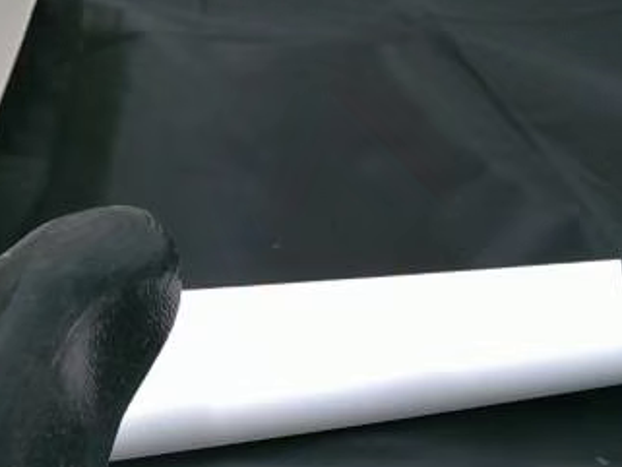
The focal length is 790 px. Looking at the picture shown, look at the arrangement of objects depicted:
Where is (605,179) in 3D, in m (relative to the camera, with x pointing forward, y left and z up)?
(0.290, -0.110, 0.020)

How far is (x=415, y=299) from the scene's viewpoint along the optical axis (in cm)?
18.5

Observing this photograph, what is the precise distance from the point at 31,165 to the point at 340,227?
123 millimetres

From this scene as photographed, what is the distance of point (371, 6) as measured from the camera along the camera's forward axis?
443 mm

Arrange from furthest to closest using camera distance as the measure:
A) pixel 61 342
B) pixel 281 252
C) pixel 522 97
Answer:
pixel 522 97 > pixel 281 252 > pixel 61 342

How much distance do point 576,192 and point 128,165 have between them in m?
0.167

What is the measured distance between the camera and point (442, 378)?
0.175 m

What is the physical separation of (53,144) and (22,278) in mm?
254

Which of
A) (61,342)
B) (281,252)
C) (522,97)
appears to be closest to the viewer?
(61,342)

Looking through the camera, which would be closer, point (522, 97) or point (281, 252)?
point (281, 252)

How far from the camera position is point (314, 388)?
17.1cm

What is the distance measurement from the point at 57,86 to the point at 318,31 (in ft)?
0.451

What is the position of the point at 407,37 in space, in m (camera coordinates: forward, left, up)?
(0.400, -0.050, 0.101)

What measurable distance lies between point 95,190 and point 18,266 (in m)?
0.218

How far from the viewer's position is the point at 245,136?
31.7cm

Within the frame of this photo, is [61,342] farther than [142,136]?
No

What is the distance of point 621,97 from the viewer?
1.133 feet

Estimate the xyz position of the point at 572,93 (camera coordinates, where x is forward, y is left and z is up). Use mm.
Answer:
(346, -117, 63)

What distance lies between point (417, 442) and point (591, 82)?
0.785 feet

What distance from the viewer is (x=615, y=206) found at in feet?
0.908

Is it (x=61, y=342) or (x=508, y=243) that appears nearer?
(x=61, y=342)

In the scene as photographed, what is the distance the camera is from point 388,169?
0.955ft

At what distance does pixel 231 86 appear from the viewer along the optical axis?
35.8 centimetres
